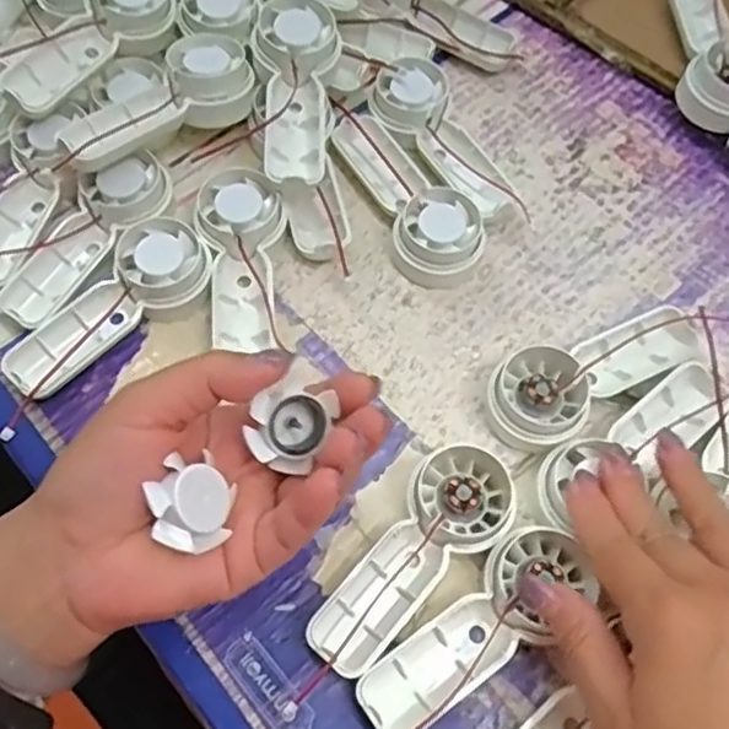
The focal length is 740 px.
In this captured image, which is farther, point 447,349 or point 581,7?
point 581,7

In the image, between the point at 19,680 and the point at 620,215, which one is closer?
the point at 19,680

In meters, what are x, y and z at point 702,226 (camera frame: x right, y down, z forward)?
(0.190, -0.078, 0.415)

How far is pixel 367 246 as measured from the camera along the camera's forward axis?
39.9cm

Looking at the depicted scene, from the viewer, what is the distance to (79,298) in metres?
0.363

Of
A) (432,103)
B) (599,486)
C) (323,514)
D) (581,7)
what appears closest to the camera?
(323,514)

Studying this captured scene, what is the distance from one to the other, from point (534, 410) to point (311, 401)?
0.410 ft

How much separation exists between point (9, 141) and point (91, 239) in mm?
73

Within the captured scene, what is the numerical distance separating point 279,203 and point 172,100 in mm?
80

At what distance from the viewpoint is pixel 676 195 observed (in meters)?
0.424

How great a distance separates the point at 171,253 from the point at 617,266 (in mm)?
236

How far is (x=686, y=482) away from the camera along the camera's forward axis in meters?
0.298

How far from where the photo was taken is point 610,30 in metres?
0.456

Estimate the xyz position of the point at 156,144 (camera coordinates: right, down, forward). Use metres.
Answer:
(-0.110, -0.117, 0.390)

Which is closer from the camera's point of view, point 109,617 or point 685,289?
point 109,617

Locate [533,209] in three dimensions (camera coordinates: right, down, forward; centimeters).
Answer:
(9.5, -8.7, 41.5)

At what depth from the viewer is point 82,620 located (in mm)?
256

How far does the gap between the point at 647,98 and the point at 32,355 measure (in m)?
0.381

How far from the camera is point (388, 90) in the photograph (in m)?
0.416

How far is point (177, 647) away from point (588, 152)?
0.346 metres

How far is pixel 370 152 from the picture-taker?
0.420 meters

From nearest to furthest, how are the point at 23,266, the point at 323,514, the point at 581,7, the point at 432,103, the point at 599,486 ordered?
the point at 323,514
the point at 599,486
the point at 23,266
the point at 432,103
the point at 581,7

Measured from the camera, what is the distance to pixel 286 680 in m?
0.305
